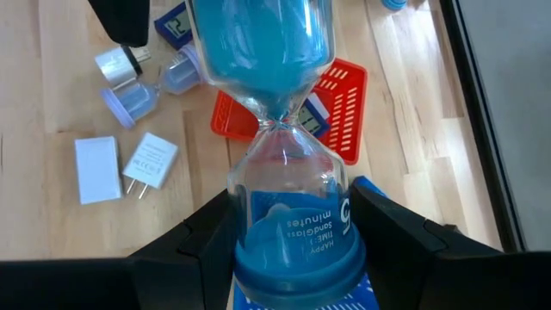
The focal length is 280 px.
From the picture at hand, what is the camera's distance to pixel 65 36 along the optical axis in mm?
292

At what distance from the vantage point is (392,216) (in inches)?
2.97

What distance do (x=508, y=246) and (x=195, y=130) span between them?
1.465 feet

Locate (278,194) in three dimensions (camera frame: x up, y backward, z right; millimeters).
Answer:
(-12, -81, 1)

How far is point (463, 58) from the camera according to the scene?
41.5cm

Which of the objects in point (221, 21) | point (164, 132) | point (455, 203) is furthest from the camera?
point (455, 203)

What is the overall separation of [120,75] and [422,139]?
14.92 inches

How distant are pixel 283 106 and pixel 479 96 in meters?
0.444

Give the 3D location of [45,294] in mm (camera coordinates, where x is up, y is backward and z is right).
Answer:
(-18, -36, -29)

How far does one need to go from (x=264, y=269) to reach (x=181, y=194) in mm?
236

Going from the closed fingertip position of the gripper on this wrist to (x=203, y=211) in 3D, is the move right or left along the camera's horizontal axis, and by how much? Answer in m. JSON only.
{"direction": "left", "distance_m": 0.031}

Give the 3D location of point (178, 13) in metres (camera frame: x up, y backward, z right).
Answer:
(0.157, -0.315, -0.108)

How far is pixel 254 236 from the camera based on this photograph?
0.274ft

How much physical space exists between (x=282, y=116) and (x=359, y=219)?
0.138 ft

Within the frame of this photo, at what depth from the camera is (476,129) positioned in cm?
40.9

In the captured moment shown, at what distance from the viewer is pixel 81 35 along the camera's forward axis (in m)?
0.297

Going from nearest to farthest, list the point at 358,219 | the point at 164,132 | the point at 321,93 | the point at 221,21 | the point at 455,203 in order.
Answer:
the point at 221,21
the point at 358,219
the point at 164,132
the point at 321,93
the point at 455,203

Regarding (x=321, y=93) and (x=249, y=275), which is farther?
(x=321, y=93)

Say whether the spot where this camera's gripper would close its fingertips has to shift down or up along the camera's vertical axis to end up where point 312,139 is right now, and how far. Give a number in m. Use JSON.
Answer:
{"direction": "up", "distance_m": 0.023}

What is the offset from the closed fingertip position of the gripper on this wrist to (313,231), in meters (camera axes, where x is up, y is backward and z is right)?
(-0.004, 0.029, 0.001)

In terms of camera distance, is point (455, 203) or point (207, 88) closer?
point (207, 88)

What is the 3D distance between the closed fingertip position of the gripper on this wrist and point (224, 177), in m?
0.212

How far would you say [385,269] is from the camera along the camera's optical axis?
77 mm

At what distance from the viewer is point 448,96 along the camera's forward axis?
412 mm

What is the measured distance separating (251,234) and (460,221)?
40.0 cm

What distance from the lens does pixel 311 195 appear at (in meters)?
0.081

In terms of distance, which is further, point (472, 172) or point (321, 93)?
point (472, 172)
